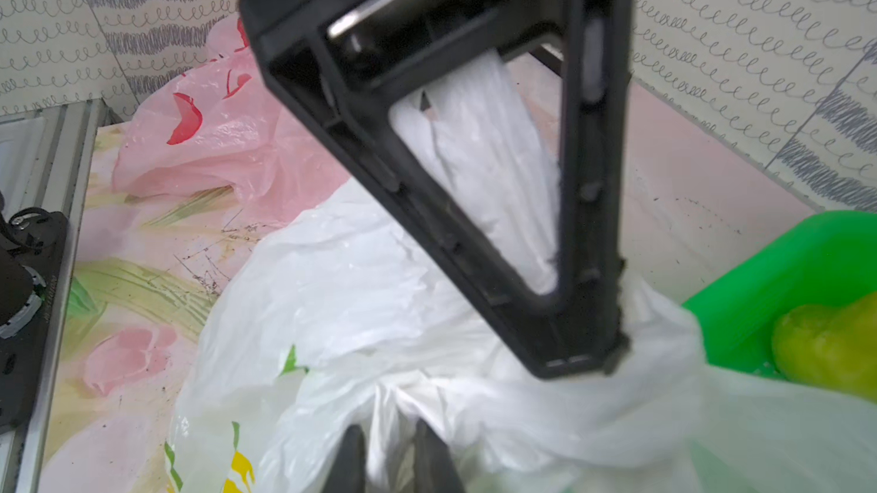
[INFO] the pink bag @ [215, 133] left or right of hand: left
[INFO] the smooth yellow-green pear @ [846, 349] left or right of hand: right
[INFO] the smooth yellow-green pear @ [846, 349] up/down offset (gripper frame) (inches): down by 3.6
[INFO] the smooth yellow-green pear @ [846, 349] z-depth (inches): 9.8
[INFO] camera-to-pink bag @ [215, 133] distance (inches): 14.3
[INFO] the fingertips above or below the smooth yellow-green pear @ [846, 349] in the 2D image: below
